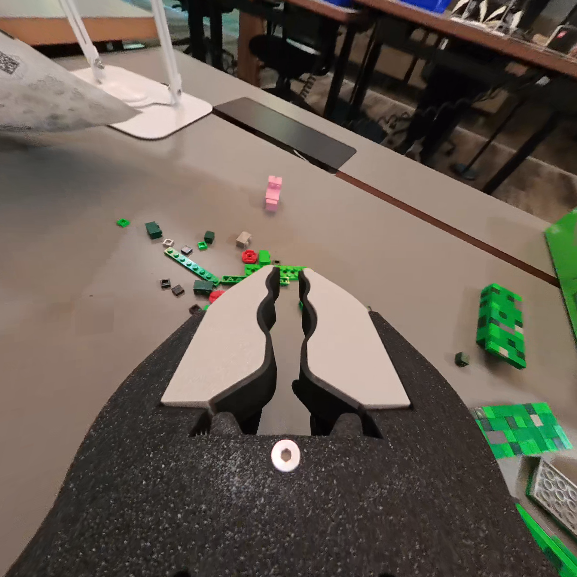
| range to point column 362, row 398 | 64 millimeters |
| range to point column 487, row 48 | 1045 millimeters |
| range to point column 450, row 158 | 2333 millimeters |
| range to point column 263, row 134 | 414 millimeters |
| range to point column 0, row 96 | 177 millimeters |
